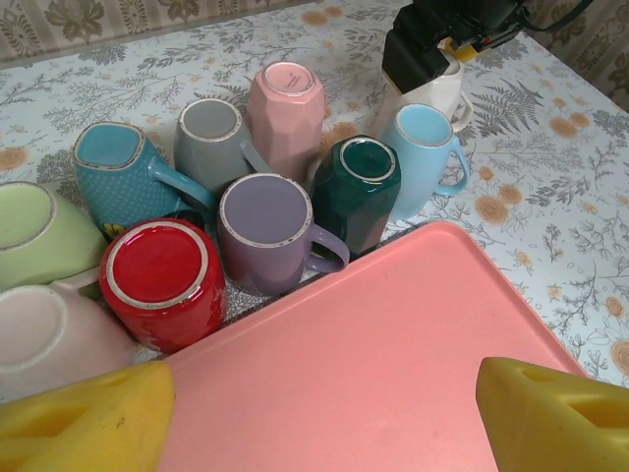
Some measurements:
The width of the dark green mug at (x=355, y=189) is 2.8 inches.
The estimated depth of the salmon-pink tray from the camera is 13.1 inches.
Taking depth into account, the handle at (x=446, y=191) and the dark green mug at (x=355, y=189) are 6.9 inches apart.
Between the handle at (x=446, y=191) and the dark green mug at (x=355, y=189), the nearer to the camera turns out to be the dark green mug.
